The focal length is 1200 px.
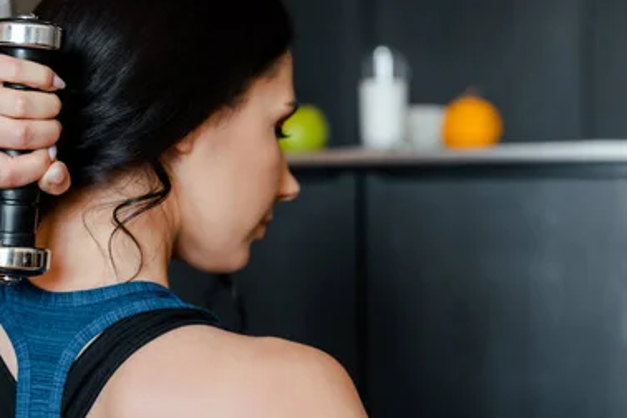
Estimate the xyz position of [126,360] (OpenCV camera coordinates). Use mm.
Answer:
(-120, 98, 765)

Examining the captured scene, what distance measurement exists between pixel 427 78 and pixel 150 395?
315 centimetres

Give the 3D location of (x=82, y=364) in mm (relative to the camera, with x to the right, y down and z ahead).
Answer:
(-151, 101, 774)

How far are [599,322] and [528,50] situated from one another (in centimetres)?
214

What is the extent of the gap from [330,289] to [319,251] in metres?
0.06

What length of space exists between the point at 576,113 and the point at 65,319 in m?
3.04

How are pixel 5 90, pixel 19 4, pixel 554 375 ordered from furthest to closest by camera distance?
pixel 19 4 > pixel 554 375 > pixel 5 90

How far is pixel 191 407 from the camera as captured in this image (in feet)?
2.45

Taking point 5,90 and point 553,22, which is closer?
point 5,90

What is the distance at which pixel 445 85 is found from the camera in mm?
3810

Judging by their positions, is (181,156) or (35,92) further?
(181,156)

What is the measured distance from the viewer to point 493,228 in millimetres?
1736

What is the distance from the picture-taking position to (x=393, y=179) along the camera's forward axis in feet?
5.87

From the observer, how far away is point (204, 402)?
2.44ft

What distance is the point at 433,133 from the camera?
247 cm

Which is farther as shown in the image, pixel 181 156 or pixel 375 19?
pixel 375 19

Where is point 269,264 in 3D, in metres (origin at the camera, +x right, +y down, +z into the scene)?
(-0.07, 0.09, 1.86)

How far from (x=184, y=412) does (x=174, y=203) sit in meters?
0.20

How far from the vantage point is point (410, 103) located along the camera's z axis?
12.6 ft

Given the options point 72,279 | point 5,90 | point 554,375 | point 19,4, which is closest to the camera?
point 5,90

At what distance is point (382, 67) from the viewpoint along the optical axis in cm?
246

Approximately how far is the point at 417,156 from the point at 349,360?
0.33 m

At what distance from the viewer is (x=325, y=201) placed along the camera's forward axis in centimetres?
183
